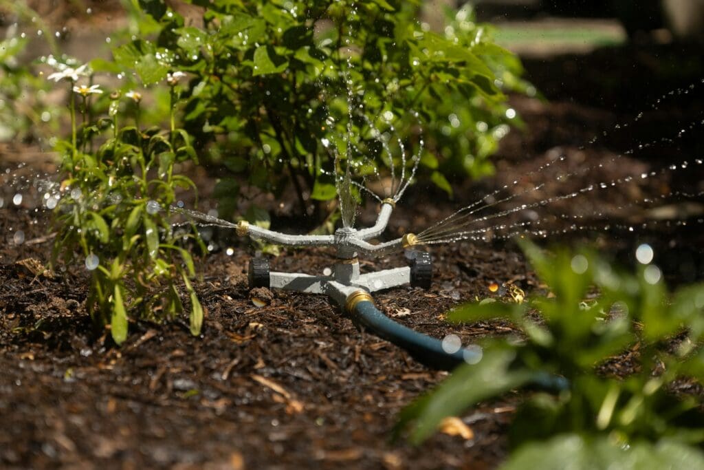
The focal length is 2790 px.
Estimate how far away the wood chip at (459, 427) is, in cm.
225.6
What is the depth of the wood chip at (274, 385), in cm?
233.0
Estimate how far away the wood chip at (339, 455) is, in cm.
222.4
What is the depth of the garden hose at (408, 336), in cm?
236.9
